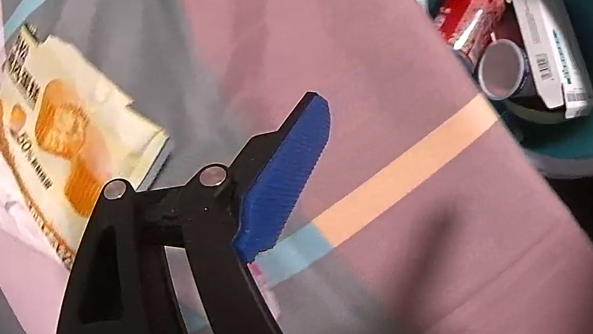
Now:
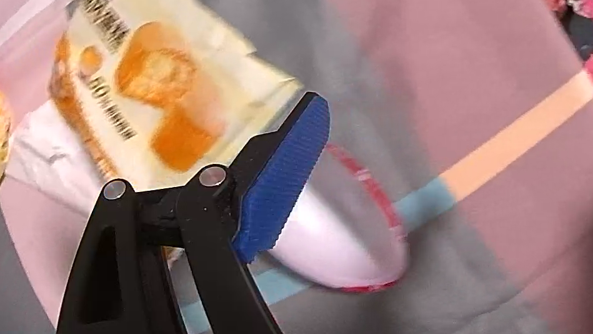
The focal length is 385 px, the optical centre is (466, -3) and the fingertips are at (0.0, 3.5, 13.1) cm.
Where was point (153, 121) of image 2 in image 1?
[64, 171]
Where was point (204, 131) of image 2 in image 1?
[96, 181]
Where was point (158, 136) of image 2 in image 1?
[68, 185]
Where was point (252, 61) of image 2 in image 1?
[129, 113]
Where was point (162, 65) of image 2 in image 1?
[65, 119]
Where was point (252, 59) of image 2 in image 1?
[128, 111]
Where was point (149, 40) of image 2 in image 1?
[54, 96]
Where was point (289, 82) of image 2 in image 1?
[158, 132]
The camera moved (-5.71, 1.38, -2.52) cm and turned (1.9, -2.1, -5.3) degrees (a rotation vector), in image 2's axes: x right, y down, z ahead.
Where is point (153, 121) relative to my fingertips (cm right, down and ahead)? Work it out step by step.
Match in image 1: (64, 171)
Lens distortion: too large to triangulate
Depth by eye ~ 11.3 cm
Right of the camera ~ -12.9 cm
Down from the camera ~ 5.1 cm
From the fingertips = (right, down, depth) - fingertips = (-12.9, 5.1, 11.3) - (0.0, 3.5, 13.1) = (-12.9, 1.6, -1.8) cm
Would the fingertips close on that exact spot? no
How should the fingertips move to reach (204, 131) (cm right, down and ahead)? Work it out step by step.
Match in image 1: (96, 181)
Lens distortion: too large to triangulate
Depth by eye ~ 11.8 cm
Right of the camera ~ -10.3 cm
Down from the camera ~ 5.2 cm
From the fingertips = (right, down, depth) - fingertips = (-10.3, 5.2, 11.8) - (0.0, 3.5, 13.1) = (-10.3, 1.7, -1.3) cm
Would the fingertips close on that exact spot? no
